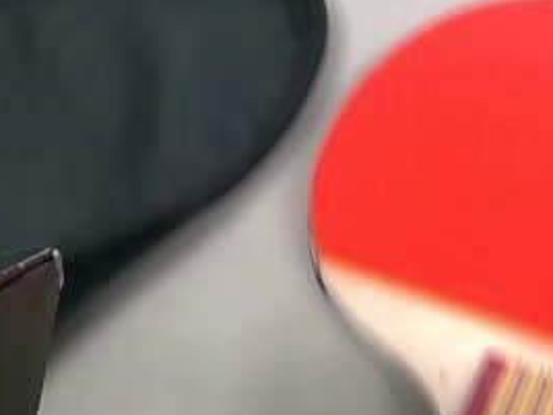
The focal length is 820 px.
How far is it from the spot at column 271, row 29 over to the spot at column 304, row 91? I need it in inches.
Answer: Roughly 1.3 inches in a straight line.
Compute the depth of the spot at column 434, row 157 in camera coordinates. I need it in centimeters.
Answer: The camera is 22.4 centimeters from the spot at column 434, row 157.
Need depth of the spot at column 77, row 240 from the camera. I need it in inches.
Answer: It's about 8.4 inches away.
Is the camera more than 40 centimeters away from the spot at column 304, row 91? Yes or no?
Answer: No.
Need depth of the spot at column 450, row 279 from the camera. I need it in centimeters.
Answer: The camera is 20.0 centimeters from the spot at column 450, row 279.
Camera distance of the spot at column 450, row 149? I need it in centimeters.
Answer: It's 22.5 centimeters away.
